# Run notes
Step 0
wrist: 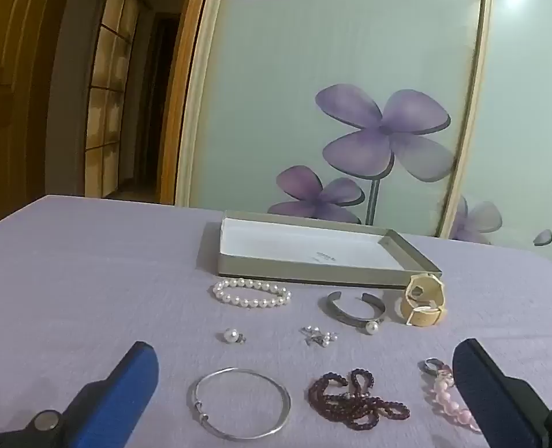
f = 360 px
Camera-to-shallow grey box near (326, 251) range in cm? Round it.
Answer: 53 centimetres
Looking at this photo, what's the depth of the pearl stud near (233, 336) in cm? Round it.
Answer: 29 centimetres
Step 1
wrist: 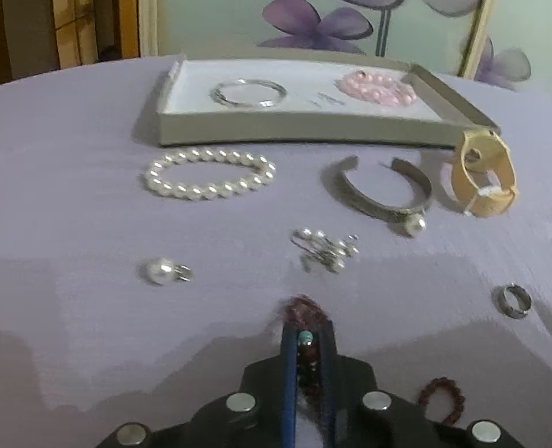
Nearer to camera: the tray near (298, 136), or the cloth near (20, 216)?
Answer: the cloth
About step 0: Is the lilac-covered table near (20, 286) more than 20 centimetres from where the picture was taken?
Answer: yes
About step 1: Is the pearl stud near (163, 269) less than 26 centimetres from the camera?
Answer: yes
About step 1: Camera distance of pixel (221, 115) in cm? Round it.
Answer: 24 centimetres
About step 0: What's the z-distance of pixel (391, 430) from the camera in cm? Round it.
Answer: 21 centimetres
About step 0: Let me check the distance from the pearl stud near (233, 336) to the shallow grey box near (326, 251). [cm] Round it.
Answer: 27 centimetres
